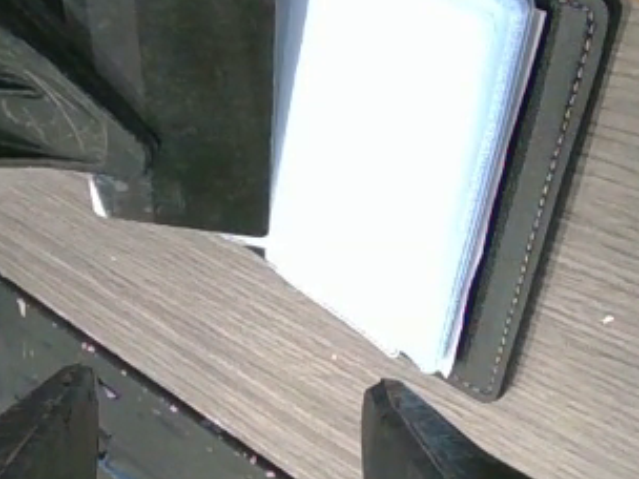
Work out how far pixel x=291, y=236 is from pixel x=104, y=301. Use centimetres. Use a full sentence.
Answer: The vector from pixel x=291, y=236 to pixel x=104, y=301 has a length of 14.0 centimetres.
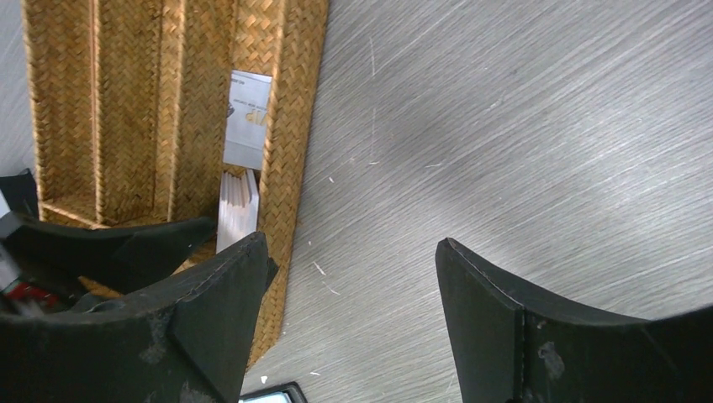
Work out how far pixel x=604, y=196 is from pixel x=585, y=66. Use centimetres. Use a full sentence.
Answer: The vector from pixel x=604, y=196 to pixel x=585, y=66 has a length of 8.8 centimetres.
